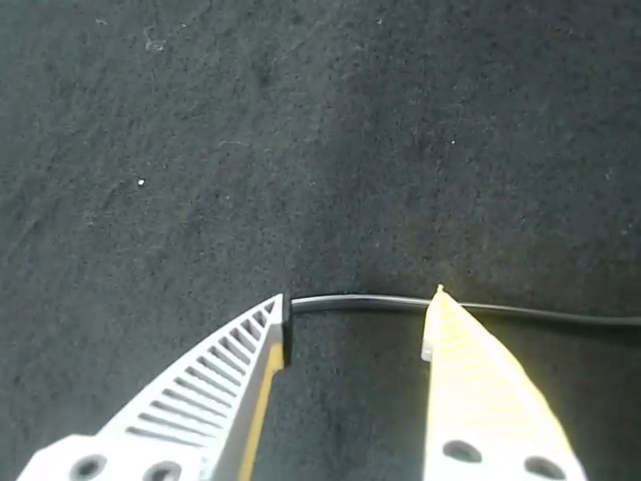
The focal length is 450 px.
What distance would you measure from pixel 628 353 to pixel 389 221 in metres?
0.09

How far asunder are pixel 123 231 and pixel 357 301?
0.12 m

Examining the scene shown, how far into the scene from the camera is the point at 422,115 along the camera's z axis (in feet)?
0.59

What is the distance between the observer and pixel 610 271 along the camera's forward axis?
0.489 feet

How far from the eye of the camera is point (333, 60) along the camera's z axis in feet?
0.65

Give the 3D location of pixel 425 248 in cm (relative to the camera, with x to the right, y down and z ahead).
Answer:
(3.9, 0.3, 16.9)

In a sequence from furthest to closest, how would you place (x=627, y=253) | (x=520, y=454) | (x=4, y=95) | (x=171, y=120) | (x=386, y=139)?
(x=4, y=95)
(x=171, y=120)
(x=386, y=139)
(x=627, y=253)
(x=520, y=454)

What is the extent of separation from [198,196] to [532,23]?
0.15 m

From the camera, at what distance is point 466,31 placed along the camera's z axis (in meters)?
0.18

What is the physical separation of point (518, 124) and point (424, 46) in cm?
5.1

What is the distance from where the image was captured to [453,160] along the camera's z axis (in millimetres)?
172

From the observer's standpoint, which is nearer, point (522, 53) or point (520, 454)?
point (520, 454)

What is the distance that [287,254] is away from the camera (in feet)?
0.61

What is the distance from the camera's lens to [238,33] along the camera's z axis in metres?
0.22

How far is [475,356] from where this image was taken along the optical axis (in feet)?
0.34

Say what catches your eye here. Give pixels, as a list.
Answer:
- black cable (351, 298)

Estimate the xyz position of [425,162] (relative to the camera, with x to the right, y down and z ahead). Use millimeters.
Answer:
(41, -30, 176)

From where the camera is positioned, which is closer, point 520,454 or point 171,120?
point 520,454
